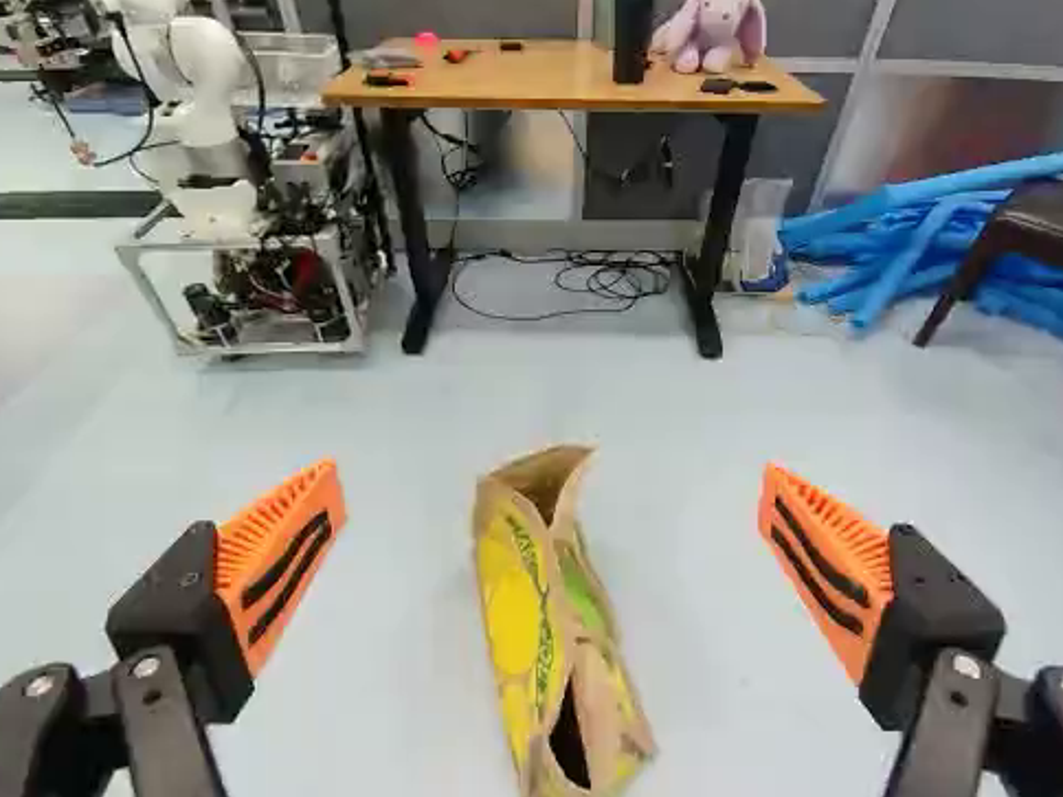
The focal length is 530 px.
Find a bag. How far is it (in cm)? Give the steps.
Location: (519, 618)
Edges: (489, 648), (613, 622)
Span in the image = √((613 − 489)² + (648 − 622)²) = 127 px
Real span ≈ 21.3 cm
Distance = focal length × real span ÷ span in the image = 530 × 21.3 ÷ 127 = 88.9 cm
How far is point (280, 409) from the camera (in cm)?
137.2
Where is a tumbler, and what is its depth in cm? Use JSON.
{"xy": [631, 38], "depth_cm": 113.2}
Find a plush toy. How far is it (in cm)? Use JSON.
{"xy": [714, 29], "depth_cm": 120.3}
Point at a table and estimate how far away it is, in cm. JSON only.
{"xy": [543, 84], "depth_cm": 117.0}
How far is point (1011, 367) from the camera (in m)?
1.51
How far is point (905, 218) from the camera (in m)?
1.68
